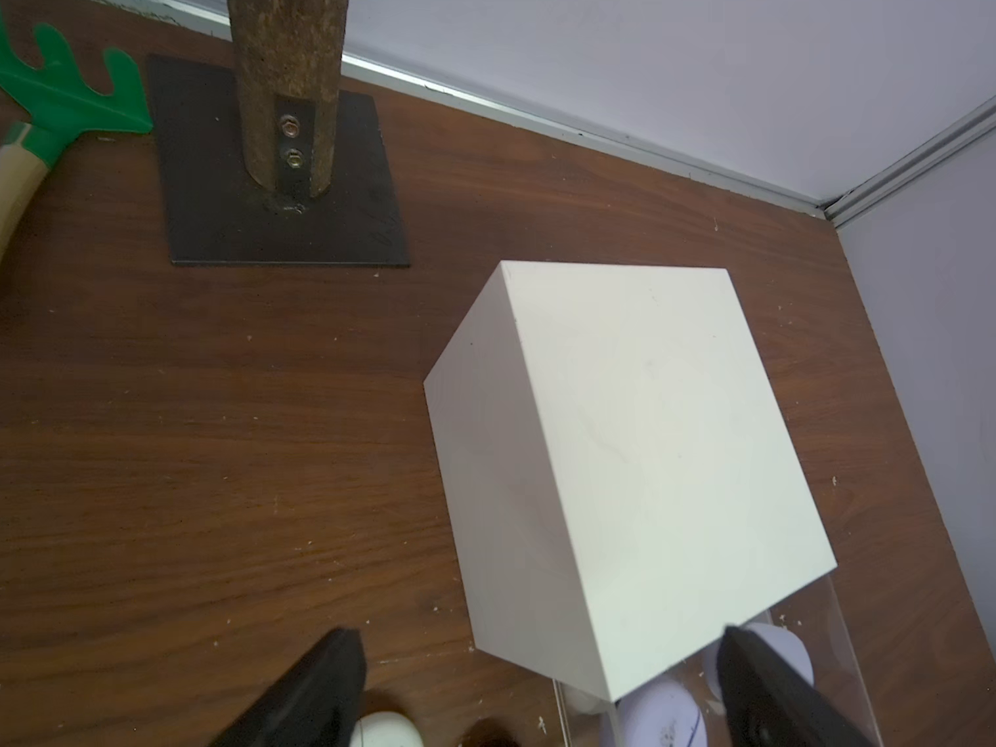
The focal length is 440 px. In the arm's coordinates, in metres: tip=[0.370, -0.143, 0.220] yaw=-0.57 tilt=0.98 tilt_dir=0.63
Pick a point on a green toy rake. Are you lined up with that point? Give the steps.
Green toy rake: at (47, 92)
Spot straight below the gripper: (374, 604)
Gap right in the image ≈ -0.217 m
Gap up in the image ≈ 0.253 m
Image right, in the arm's axes = (cos(yaw), sin(yaw)) = (cos(-0.57), sin(-0.57)) = (0.842, -0.540)
Image up, in the arm's axes = (-sin(yaw), cos(yaw)) = (0.540, 0.842)
Move = gap right · image right + gap up · image up = -0.217 · (0.842, -0.540) + 0.253 · (0.540, 0.842) = (-0.046, 0.330) m
New position = tip + move = (0.370, -0.143) + (-0.046, 0.330) = (0.324, 0.187) m
Length of the move = √((-0.046)² + 0.330²) = 0.333 m
Lined up (within 0.02 m)? 0.333 ≥ 0.02, so no
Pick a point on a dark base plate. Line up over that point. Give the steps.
Dark base plate: at (231, 223)
Spot straight below the gripper: (374, 604)
Gap right in the image ≈ -0.119 m
Gap up in the image ≈ 0.209 m
Image right, in the arm's axes = (cos(yaw), sin(yaw)) = (cos(-0.57), sin(-0.57)) = (0.842, -0.540)
Image up, in the arm's axes = (-sin(yaw), cos(yaw)) = (0.540, 0.842)
Move = gap right · image right + gap up · image up = -0.119 · (0.842, -0.540) + 0.209 · (0.540, 0.842) = (0.013, 0.240) m
New position = tip + move = (0.370, -0.143) + (0.013, 0.240) = (0.383, 0.097) m
Length of the move = √(0.013² + 0.240²) = 0.240 m
Lined up before the move (within 0.02 m)? 0.240 ≥ 0.02, so no
